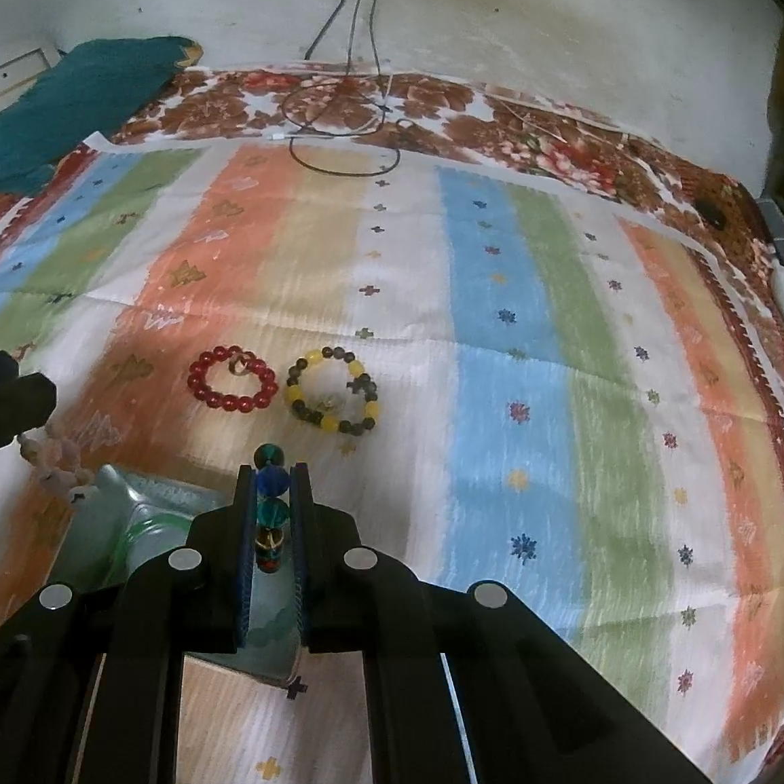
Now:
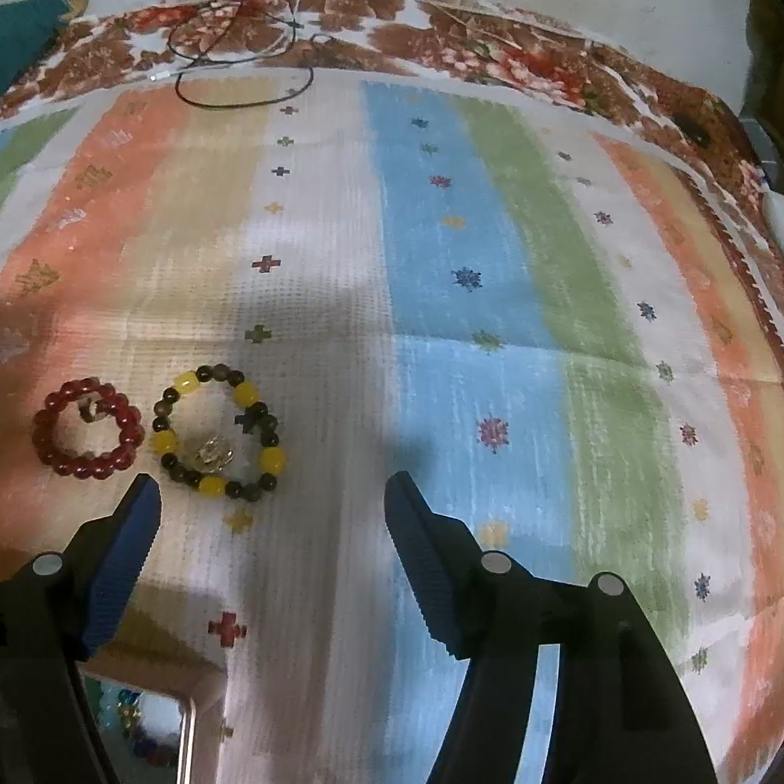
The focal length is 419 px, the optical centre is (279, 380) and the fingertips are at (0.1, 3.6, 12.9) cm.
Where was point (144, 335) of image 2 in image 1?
[280, 324]
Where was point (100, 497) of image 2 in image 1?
[241, 426]
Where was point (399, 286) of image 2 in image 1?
[459, 315]
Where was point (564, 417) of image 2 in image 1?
[569, 411]
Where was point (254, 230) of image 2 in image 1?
[359, 267]
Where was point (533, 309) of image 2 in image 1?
[551, 340]
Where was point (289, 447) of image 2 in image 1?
[383, 405]
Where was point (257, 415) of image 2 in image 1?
[363, 382]
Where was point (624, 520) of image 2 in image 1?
[615, 490]
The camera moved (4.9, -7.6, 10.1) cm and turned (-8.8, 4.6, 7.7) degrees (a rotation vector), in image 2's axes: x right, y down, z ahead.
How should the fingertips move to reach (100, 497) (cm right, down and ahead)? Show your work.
Match in image 1: (241, 426)
Lens distortion: too large to triangulate
Depth ≈ 21.4 cm
Right of the camera ≈ -10.0 cm
Down from the camera ≈ 6.6 cm
Offset = (right, down, depth) − fingertips = (-10.0, 6.6, 21.4) − (0.1, 3.6, 12.9) = (-10.1, 3.0, 8.5) cm
Would the fingertips close on that exact spot? no
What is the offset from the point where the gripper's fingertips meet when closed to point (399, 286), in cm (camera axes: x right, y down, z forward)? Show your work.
Match in image 1: (459, 315)
Lens distortion: too large to triangulate
Depth ≈ 26.5 cm
Right of the camera ≈ 8.0 cm
Down from the camera ≈ -6.3 cm
Offset = (right, down, depth) − fingertips = (8.0, -6.3, 26.5) − (0.1, 3.6, 12.9) = (7.9, -9.9, 13.6) cm
Would the fingertips close on that exact spot? no
